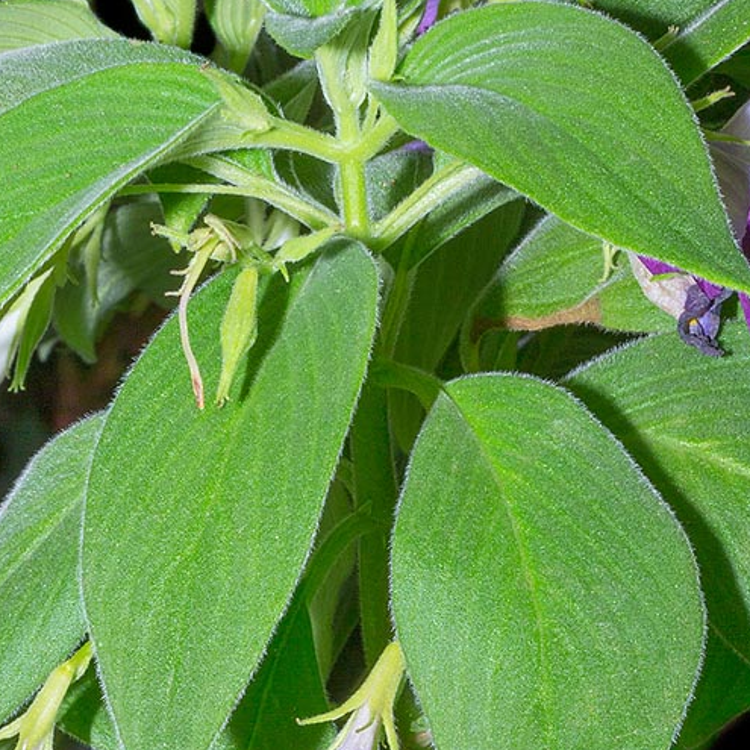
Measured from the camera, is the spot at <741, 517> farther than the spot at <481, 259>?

no

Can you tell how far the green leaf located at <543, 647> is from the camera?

approximately 12 inches

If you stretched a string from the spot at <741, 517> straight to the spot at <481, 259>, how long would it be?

approximately 4 inches

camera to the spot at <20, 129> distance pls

approximately 12 inches

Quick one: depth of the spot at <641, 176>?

approximately 11 inches

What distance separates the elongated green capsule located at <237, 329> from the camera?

approximately 12 inches

